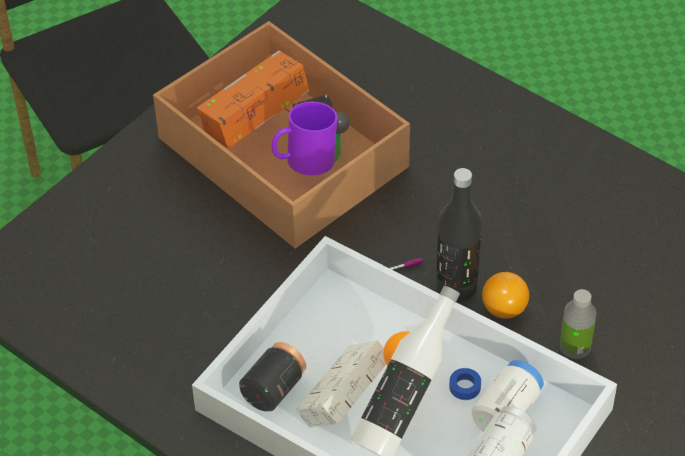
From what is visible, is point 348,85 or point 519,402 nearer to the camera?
point 519,402

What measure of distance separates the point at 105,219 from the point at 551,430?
0.95 meters

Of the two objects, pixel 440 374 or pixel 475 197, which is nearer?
pixel 440 374

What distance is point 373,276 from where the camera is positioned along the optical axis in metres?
3.15

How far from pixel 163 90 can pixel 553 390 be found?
3.145 feet

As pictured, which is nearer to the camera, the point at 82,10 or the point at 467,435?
the point at 467,435

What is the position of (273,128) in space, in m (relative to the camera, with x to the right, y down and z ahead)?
(-0.137, -0.197, 3.458)

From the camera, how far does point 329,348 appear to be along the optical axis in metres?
3.10

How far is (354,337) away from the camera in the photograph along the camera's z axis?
3.12m

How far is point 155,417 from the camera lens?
9.879 feet

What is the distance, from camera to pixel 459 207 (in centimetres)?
300.6

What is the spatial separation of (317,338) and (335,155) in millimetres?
431

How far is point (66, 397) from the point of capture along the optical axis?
4171 mm

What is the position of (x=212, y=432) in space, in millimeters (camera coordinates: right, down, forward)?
(-222, 351, 2990)

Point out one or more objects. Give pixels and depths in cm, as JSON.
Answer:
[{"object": "plug", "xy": [407, 263], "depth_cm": 321.6}]

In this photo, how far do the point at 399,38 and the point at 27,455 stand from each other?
133.2cm

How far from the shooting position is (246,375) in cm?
298.3

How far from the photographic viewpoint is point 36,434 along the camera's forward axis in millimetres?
4102
